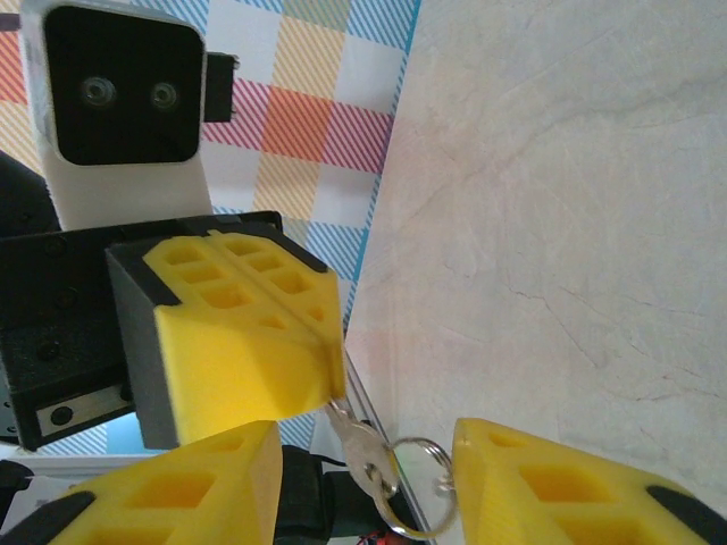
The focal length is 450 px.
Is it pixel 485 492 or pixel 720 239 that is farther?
pixel 720 239

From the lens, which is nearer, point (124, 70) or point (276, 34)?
point (124, 70)

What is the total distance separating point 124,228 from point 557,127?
27.3cm

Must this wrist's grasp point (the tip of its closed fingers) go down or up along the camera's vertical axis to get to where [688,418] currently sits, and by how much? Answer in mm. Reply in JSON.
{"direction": "down", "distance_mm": 29}

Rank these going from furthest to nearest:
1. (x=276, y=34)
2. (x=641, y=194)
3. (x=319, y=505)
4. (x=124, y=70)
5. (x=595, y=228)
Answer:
1. (x=276, y=34)
2. (x=319, y=505)
3. (x=595, y=228)
4. (x=641, y=194)
5. (x=124, y=70)

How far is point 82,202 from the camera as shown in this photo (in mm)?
133

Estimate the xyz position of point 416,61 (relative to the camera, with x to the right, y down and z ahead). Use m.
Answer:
(0.071, -0.260, 0.543)

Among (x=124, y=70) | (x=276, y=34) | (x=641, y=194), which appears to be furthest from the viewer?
(x=276, y=34)

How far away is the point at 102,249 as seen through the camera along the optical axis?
131 millimetres

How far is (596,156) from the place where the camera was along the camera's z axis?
0.854 ft

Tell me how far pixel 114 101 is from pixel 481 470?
0.430 ft

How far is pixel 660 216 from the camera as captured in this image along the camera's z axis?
21.9 centimetres

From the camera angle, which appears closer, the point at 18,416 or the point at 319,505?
the point at 18,416

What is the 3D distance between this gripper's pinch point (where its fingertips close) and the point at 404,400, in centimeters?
38.8

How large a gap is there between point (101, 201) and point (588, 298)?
24.5 centimetres

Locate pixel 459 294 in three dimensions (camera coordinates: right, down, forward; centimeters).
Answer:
(8.8, 1.8, 38.8)

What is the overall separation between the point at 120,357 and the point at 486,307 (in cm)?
27.2

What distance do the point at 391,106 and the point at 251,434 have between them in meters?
0.626

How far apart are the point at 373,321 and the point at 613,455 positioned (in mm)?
371

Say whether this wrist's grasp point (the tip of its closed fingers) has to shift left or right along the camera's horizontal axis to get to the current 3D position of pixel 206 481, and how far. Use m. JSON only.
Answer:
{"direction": "left", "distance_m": 0.026}

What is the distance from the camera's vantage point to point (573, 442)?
0.831 ft

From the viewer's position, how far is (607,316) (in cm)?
24.2

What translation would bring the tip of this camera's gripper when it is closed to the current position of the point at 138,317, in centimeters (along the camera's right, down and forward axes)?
(-5.5, -2.5, 1.4)

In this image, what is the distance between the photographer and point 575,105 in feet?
0.925

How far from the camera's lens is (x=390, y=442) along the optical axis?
1.592 feet

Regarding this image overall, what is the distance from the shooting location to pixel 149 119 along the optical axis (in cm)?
13.3

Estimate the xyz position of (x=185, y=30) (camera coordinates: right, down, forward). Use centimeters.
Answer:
(-5.0, -7.1, 12.8)
